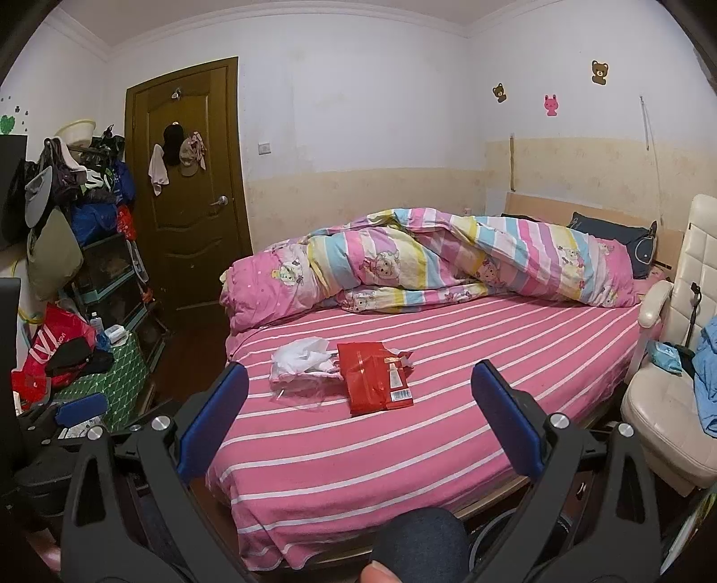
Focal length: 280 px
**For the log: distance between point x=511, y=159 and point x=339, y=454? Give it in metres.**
Around 2.44 m, point to point.

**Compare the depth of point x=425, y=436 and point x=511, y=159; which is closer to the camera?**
Should be point x=425, y=436.

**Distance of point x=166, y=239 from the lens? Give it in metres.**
I'd say 1.66 m.

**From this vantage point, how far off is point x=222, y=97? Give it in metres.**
About 1.43 m.

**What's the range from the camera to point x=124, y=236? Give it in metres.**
Its depth is about 1.32 m.

